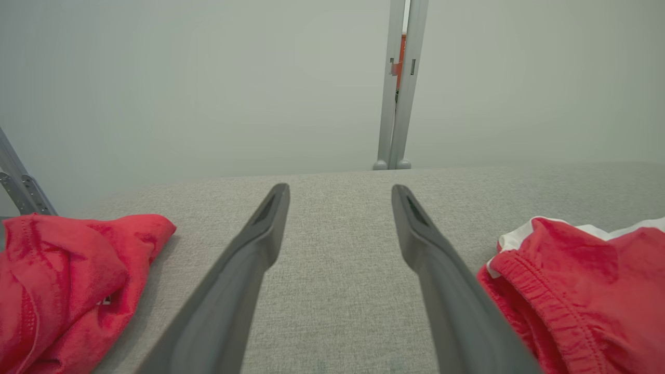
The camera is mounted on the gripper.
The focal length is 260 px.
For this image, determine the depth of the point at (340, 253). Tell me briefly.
About 23.9 centimeters from the camera.
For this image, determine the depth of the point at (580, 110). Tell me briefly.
About 66.1 centimeters from the camera.
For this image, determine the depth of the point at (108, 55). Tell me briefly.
About 53.3 centimeters from the camera.
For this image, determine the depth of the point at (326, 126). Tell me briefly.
About 64.5 centimeters from the camera.
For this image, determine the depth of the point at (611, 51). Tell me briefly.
About 58.8 centimeters from the camera.
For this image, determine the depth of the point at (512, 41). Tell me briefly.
About 56.9 centimeters from the camera.
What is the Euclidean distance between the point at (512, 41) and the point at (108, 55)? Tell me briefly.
90.7 centimeters or so.
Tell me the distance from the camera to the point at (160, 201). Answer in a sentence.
It's roughly 32.9 centimeters from the lens.
